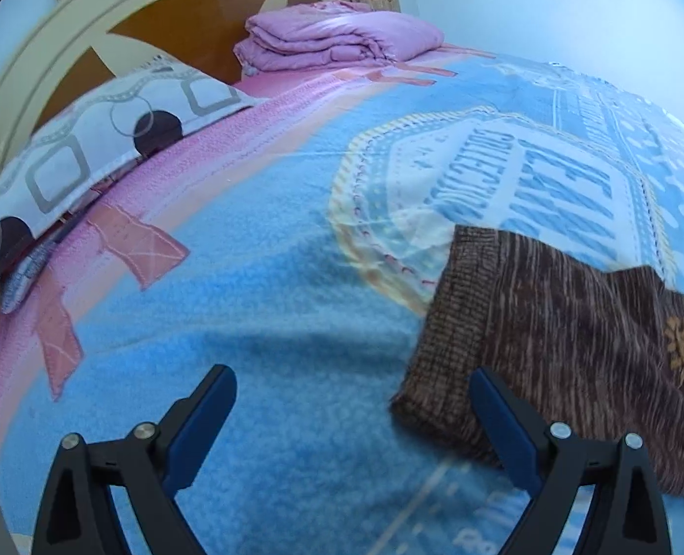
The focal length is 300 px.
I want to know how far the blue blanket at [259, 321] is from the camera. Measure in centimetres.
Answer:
The blue blanket at [259, 321] sits about 15.2 centimetres away.
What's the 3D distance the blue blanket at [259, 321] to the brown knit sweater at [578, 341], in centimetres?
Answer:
~16.6 centimetres
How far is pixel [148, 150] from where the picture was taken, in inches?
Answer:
Somewhere near 13.7 inches.
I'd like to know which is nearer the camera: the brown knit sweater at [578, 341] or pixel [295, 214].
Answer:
The brown knit sweater at [578, 341] is nearer the lens.
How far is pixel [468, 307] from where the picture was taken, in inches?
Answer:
5.4 inches or so.
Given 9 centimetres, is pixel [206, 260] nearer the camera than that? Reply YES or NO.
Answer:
NO
